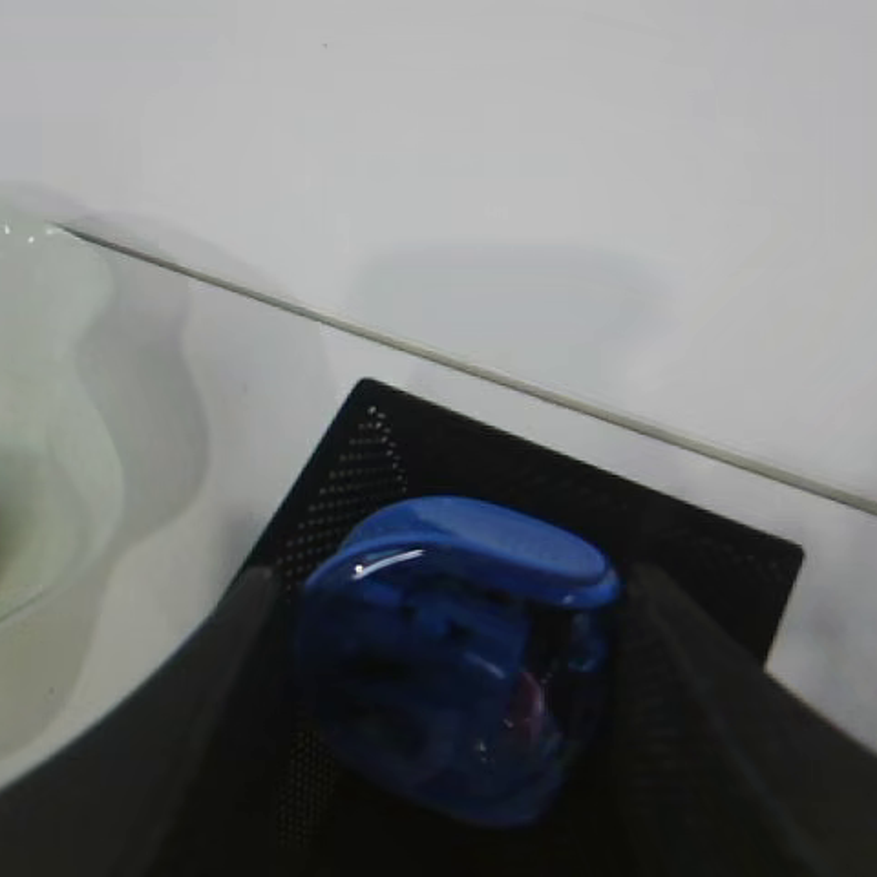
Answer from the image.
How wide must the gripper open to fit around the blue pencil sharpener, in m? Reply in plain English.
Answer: Probably around 0.040 m.
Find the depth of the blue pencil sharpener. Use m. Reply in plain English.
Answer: The blue pencil sharpener sits about 0.109 m away.
